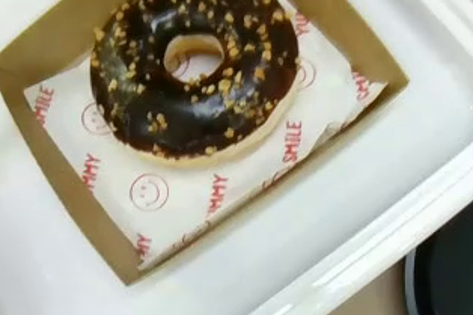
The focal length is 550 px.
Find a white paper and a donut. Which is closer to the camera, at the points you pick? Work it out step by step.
White paper: pixel (160, 204), depth: about 24.7 cm
Donut: pixel (207, 118), depth: about 22.0 cm
Compare the depths: 22.0 < 24.7
Closer to the camera: donut
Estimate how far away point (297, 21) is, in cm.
25.0
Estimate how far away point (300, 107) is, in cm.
23.9
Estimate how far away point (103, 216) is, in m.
0.247
